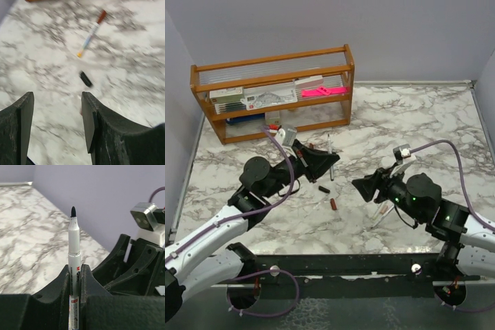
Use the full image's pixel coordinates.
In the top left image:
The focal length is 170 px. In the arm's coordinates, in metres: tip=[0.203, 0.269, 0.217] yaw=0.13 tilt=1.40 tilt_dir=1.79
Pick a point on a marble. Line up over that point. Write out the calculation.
Marble: pixel (57, 100)
Spot straight below the gripper: (112, 130)
Offset right in the picture ≈ -0.121 m
Offset up in the picture ≈ 0.079 m
Picture right, in the arm's axes = (cos(yaw), sin(yaw)) = (cos(0.13), sin(0.13)) = (0.992, 0.130)
Picture up, in the arm's axes = (-sin(yaw), cos(yaw)) = (-0.130, 0.992)
Move = offset right × picture right + offset up × picture up = -0.121 × (0.992, 0.130) + 0.079 × (-0.130, 0.992) = (-0.130, 0.063) m
Goal = tip + move = (0.203, 0.269) + (-0.130, 0.063) = (0.073, 0.332) m
Distance to move = √((-0.130)² + 0.063²) = 0.144 m
Lined up before the move (within 0.02 m)? 0.144 ≥ 0.02, so no
